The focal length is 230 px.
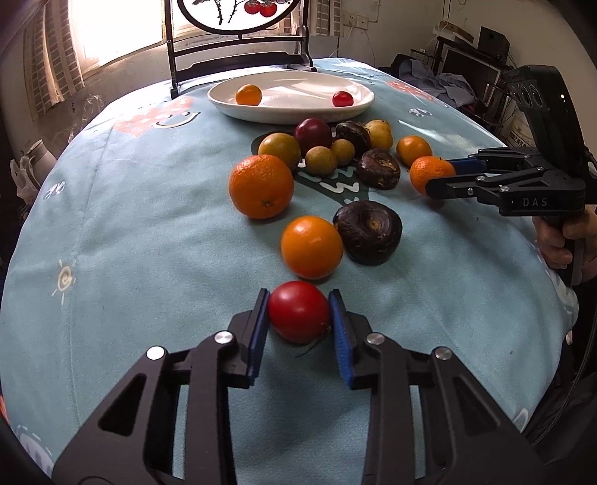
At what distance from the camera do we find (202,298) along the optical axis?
4.94 inches

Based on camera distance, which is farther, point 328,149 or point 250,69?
point 250,69

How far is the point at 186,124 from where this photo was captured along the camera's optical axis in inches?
10.74

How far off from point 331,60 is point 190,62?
69.3 cm

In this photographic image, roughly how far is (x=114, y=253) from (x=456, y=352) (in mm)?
253

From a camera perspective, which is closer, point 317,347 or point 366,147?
point 317,347

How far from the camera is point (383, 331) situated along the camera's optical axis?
0.117 m

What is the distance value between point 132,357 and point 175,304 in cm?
4.7

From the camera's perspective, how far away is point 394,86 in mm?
442

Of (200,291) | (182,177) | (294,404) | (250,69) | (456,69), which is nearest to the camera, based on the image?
(294,404)

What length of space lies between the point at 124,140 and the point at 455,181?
1.313ft

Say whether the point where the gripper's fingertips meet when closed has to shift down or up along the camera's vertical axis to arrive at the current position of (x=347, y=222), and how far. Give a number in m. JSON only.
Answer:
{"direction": "up", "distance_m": 0.043}

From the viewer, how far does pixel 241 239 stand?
0.155 m

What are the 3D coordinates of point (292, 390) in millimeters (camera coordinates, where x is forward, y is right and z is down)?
(97, -3, 77)

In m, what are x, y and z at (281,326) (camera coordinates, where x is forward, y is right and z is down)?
(0.102, -0.008, 0.042)

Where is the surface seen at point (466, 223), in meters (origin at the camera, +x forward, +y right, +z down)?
(0.176, 0.160, -0.013)

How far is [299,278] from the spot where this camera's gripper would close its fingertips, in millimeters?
12

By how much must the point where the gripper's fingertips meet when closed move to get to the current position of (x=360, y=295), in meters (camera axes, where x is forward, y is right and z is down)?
(0.002, 0.038, 0.001)

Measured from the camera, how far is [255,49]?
867 mm

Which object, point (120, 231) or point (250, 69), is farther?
point (250, 69)

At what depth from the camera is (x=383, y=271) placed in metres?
0.143

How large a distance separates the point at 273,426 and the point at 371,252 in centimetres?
11.5

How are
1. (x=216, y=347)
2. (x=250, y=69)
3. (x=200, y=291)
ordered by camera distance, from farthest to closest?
(x=250, y=69), (x=200, y=291), (x=216, y=347)

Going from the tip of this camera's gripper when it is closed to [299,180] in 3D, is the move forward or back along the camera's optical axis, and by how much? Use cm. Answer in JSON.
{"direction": "forward", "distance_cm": 6.9}

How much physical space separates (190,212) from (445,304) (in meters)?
0.202

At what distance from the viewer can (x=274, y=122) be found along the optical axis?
246 millimetres

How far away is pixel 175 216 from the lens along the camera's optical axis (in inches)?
6.51
